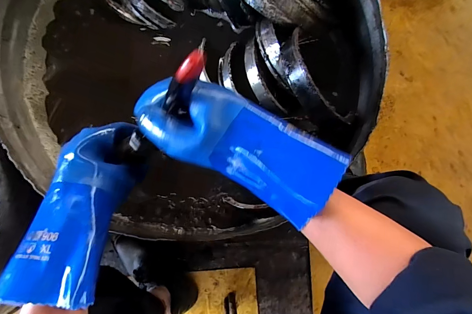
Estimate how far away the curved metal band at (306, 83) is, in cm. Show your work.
Edges: (292, 32), (350, 124)
Physical size ≈ 16.7 cm
Size in pixels = sqrt((350 - 292)^2 + (124 - 32)^2) = 109 px
Focal length ≈ 280 px
Distance from the camera = focal length * physical size / size in pixels = 280 * 16.7 / 109 = 42.9 cm
